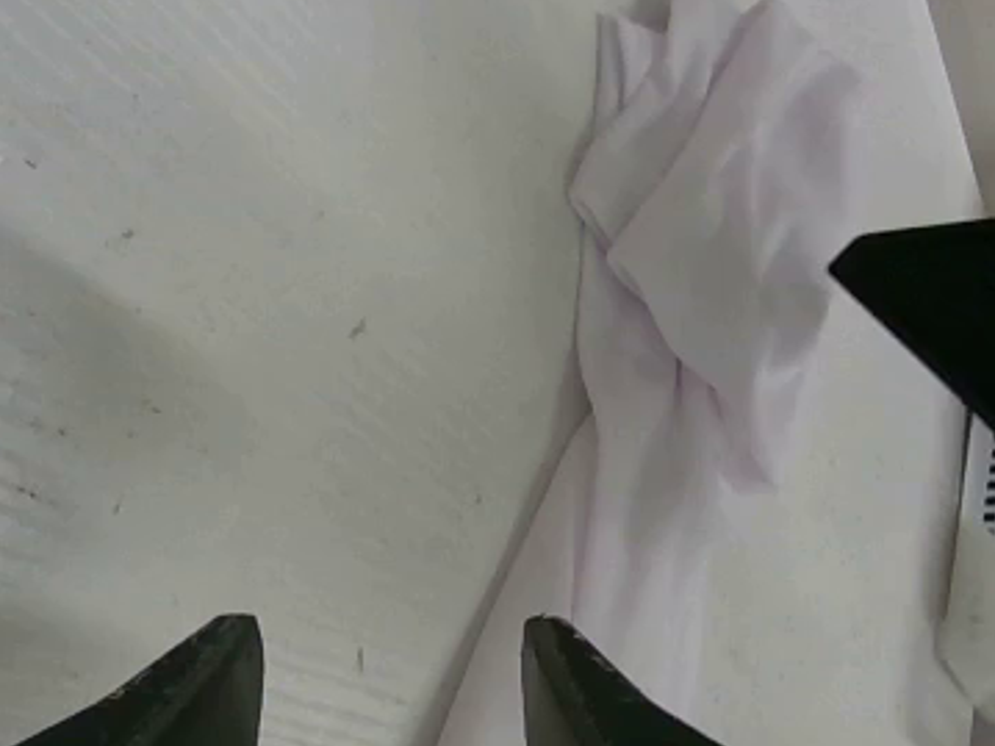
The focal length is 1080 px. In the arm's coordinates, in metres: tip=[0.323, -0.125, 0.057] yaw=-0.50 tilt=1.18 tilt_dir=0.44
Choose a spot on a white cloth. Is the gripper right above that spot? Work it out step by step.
White cloth: pixel (708, 192)
Spot straight below the gripper: (166, 617)
Offset right in the image ≈ 0.161 m
Offset up in the image ≈ 0.098 m
Image right, in the arm's axes = (cos(yaw), sin(yaw)) = (cos(-0.50), sin(-0.50)) = (0.878, -0.479)
Image up, in the arm's axes = (-sin(yaw), cos(yaw)) = (0.479, 0.878)
Move = offset right × image right + offset up × image up = 0.161 × (0.878, -0.479) + 0.098 × (0.479, 0.878) = (0.188, 0.009) m
Goal = tip + move = (0.323, -0.125) + (0.188, 0.009) = (0.511, -0.116) m
Length of the move = √(0.188² + 0.009²) = 0.188 m
Lined up (within 0.02 m)? 0.188 ≥ 0.02, so no
